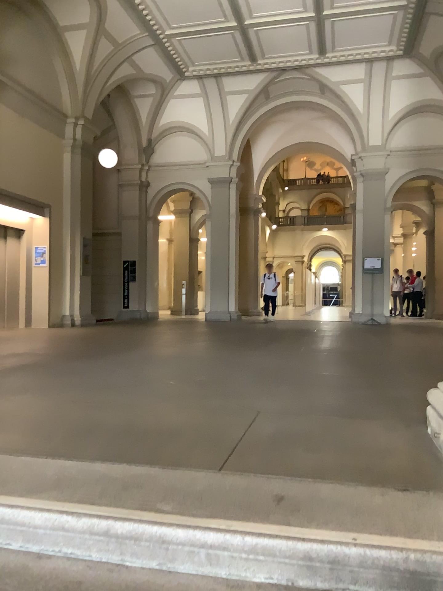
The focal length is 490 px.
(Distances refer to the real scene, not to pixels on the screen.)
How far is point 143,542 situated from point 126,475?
337 millimetres

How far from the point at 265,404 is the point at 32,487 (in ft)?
5.28

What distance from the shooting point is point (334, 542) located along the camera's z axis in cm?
133

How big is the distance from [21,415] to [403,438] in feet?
6.44

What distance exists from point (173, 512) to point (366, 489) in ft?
2.18

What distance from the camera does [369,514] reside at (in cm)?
149

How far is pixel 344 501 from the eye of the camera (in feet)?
5.17

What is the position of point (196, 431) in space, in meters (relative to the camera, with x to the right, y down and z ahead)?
(-0.12, 0.68, 2.36)

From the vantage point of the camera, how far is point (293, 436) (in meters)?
2.31

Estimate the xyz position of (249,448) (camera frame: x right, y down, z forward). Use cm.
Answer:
(12, 68, 212)

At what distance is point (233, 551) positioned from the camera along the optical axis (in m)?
1.39

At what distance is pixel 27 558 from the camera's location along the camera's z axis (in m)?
1.48

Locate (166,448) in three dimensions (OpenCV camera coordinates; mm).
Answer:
(-231, 675, 2096)

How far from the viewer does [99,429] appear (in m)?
2.38

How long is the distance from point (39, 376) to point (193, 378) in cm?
127

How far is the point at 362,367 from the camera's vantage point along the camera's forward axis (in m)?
4.45

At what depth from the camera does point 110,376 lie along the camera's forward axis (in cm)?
402
